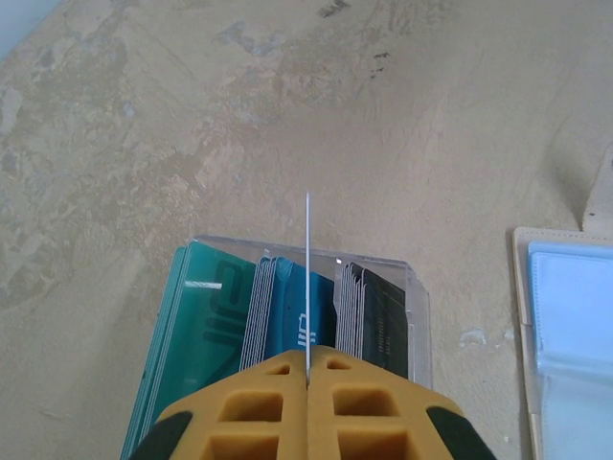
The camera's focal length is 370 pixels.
Seen from the camera, point [525, 42] lies at a depth of 29.2 cm.
Of point [87, 103] and point [416, 168], the more distant from the viewpoint is point [87, 103].
The camera sees point [284, 34] at a depth of 32.1 cm.
Between point [545, 92] and point [158, 296], the one that comes first in depth is point [158, 296].
The depth of point [261, 126] is 27.8 cm.
The distance of point [284, 34] from point [158, 296] is about 24.0 cm.
